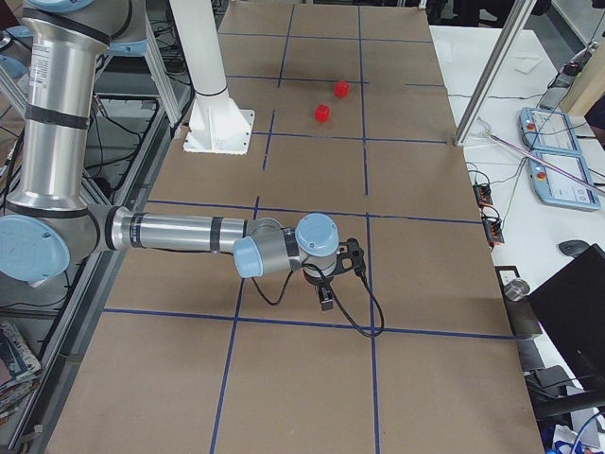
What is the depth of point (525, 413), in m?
0.88
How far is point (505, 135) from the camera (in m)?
1.64
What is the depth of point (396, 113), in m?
1.56
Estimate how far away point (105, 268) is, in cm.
205.1
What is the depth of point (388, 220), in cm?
123.0
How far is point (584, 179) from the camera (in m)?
1.44
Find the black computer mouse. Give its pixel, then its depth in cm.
(573, 248), 125.8 cm
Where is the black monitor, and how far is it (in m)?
(570, 306), 0.857 m
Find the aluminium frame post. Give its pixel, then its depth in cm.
(519, 15), 101.7 cm
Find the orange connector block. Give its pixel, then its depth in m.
(482, 190), 1.387 m
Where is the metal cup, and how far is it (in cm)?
(516, 289), 108.7 cm
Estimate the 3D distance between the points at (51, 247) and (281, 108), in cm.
120.5
